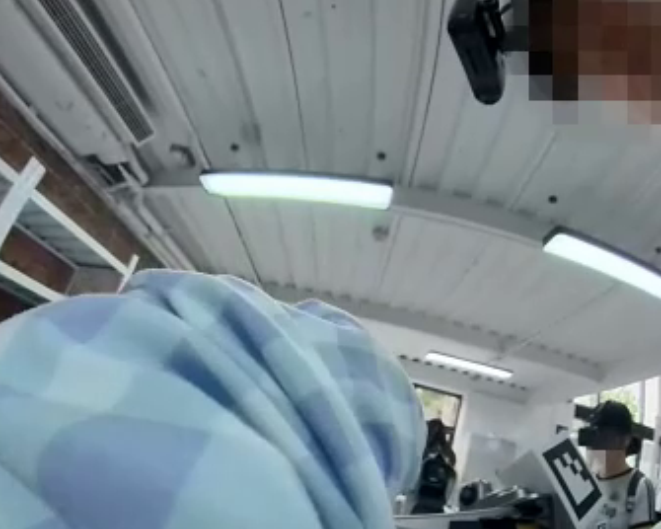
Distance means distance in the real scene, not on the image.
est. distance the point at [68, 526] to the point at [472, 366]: 15 feet.
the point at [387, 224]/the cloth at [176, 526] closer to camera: The cloth at [176, 526].
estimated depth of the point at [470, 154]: 6 feet.
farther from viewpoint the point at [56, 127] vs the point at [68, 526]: The point at [56, 127].
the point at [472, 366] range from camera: 13 feet.
